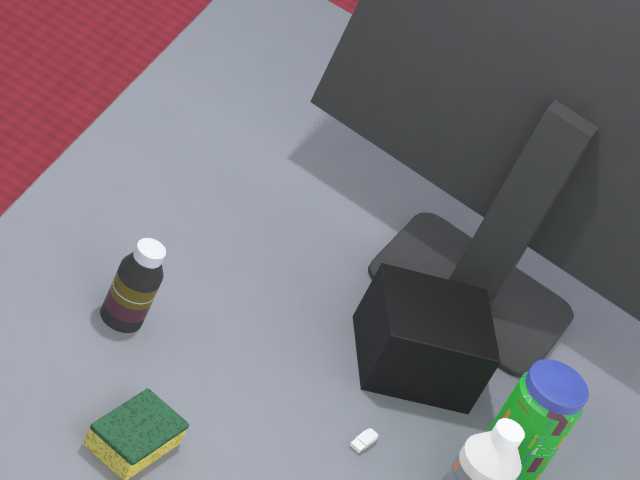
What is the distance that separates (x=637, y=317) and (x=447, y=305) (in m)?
0.227

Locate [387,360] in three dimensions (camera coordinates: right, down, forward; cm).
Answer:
(7.0, 12.5, 210.5)

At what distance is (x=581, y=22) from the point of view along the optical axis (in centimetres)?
210.4

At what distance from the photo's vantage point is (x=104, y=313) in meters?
2.057

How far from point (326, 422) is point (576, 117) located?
1.370 ft

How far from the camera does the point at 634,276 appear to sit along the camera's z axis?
86.95 inches

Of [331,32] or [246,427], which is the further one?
[331,32]

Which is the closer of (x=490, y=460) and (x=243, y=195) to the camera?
(x=490, y=460)

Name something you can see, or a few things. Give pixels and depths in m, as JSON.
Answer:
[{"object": "sponge", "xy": [135, 434], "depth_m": 1.919}, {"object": "jar", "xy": [544, 412], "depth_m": 2.000}]

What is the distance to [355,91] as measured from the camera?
2.267 metres

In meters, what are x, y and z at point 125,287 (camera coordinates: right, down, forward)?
(-0.194, 0.047, 2.024)

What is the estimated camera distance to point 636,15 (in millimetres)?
2072

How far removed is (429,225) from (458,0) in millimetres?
322

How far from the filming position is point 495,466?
1966 mm

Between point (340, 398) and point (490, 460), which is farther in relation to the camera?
point (340, 398)

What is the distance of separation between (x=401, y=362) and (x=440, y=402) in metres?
0.076

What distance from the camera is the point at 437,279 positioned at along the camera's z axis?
2.179m

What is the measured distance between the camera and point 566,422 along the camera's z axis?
6.581 ft
